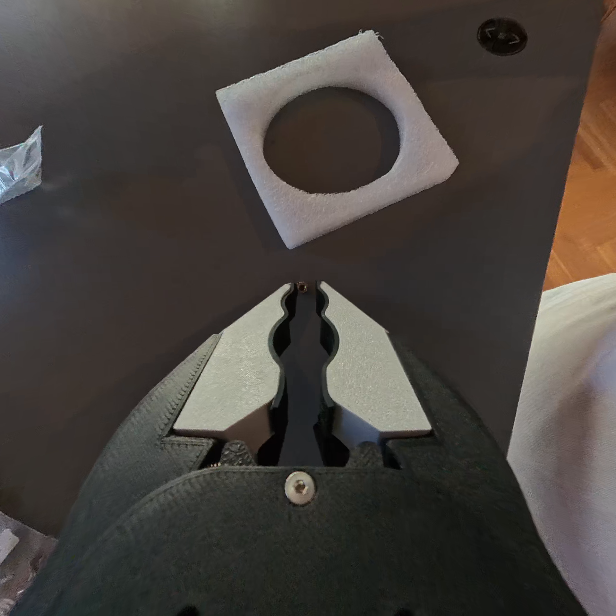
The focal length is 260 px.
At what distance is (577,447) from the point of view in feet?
0.47

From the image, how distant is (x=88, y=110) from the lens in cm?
18.9

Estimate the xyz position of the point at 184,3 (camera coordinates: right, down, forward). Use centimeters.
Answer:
(-9.8, -24.3, 20.6)

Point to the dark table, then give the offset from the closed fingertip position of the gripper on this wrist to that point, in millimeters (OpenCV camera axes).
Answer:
(133, 166), offset (-120, -83, 26)

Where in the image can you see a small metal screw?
(302, 287)

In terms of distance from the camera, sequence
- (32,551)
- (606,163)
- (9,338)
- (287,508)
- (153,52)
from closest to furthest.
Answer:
(287,508) < (32,551) < (9,338) < (153,52) < (606,163)

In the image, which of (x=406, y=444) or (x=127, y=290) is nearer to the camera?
(x=406, y=444)

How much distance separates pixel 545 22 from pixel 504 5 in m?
0.03

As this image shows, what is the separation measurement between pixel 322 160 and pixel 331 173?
0.039 ft

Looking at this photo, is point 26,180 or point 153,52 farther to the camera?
point 153,52

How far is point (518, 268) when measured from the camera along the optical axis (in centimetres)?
15.5

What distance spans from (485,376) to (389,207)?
115 millimetres

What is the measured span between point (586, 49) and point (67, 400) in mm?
412

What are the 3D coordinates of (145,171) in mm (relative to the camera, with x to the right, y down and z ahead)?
(-112, -94, 178)

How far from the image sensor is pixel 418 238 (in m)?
0.16

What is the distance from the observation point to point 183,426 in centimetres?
6.5

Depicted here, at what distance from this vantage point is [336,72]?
0.578ft

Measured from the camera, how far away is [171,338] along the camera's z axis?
15.5 cm

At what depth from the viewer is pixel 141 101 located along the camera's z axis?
0.19m

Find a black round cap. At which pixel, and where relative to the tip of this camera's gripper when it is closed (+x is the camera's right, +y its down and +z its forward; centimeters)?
(501, 36), offset (14.1, -18.3, 3.5)
